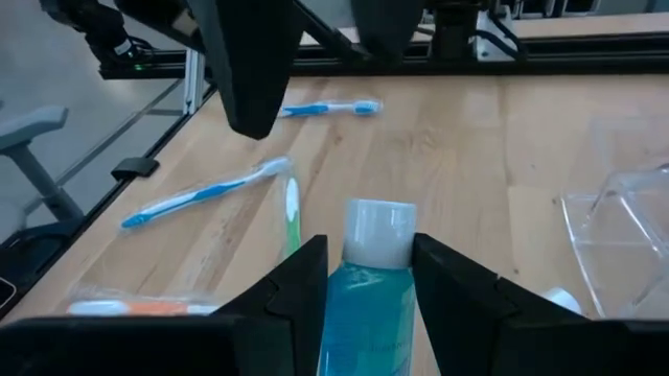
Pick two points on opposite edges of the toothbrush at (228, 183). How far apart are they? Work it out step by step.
Physical size ≈ 18.7 cm
Opposite edges: (121, 224), (290, 161)
Apparent size = sqrt((290 - 121)^2 + (224 - 161)^2) = 180 px
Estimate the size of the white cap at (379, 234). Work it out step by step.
Physical size ≈ 2.0 cm
Opposite edges: (345, 231), (413, 237)
Apparent size = sqrt((413 - 345)^2 + (237 - 231)^2) = 68 px
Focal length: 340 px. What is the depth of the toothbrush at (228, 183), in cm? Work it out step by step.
Distance from the camera = focal length * physical size / apparent size = 340 * 18.7 / 180 = 35.3 cm
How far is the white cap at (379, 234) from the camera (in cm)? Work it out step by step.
Distance from the camera = focal length * physical size / apparent size = 340 * 2.0 / 68 = 10.0 cm
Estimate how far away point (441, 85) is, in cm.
45.6
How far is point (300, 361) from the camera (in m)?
0.066
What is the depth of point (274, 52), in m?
0.111
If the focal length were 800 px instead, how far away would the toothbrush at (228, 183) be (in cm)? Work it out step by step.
Distance from the camera = focal length * physical size / apparent size = 800 * 18.7 / 180 = 83.1 cm
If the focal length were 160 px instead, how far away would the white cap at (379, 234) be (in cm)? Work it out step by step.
Distance from the camera = focal length * physical size / apparent size = 160 * 2.0 / 68 = 4.7 cm
